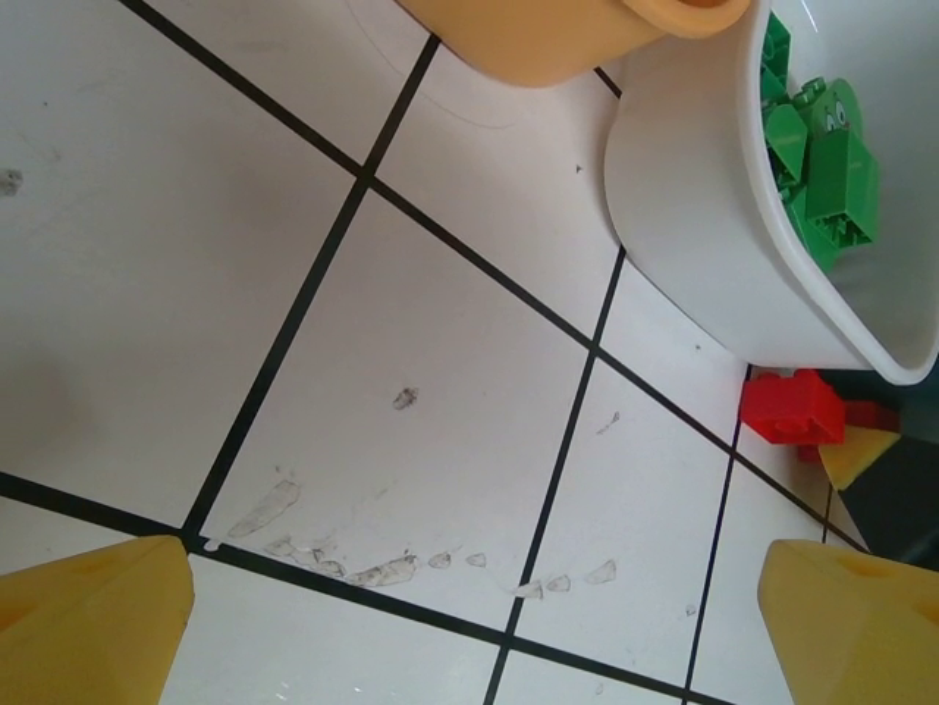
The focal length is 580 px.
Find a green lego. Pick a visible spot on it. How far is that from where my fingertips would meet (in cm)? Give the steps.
Where the fingertips would meet: pixel (475, 567), depth ≈ 9.4 cm
Green lego: pixel (842, 199), depth ≈ 22.9 cm
Forward = object depth − fingertip depth = 22.9 − 9.4 = 13.5 cm
Right of the fingertips ≈ 14.9 cm
Down from the fingertips ≈ -9.7 cm
Distance = √(forward² + right² + down²) = √(13.5² + 14.9² + (-9.7)²) = 22.3 cm
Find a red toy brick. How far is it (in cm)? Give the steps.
Pixel: (794, 410)
Opposite edges: (741, 407), (844, 407)
Apparent size = 844 − 741 = 103 px
Actual size ≈ 4.4 cm
Distance = focal length × actual size ÷ apparent size = 580 × 4.4 ÷ 103 = 24.8 cm
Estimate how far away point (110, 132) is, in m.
0.121
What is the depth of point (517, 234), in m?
0.189
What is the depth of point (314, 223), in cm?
14.7
